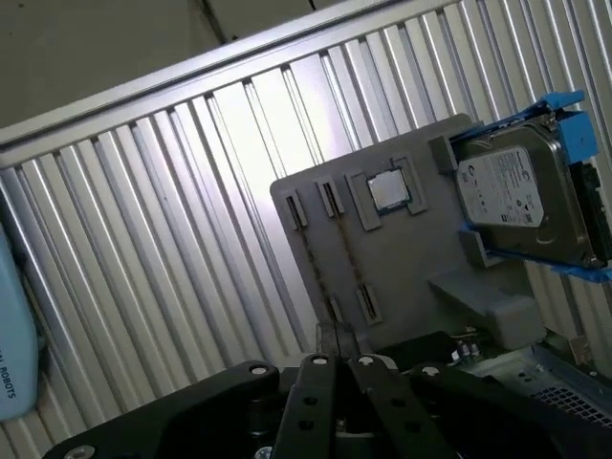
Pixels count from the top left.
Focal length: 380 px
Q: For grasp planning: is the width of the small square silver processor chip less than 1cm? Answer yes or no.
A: No.
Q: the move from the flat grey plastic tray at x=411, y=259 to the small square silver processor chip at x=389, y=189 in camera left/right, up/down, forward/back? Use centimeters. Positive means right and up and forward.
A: -2.5, 6.6, -1.7
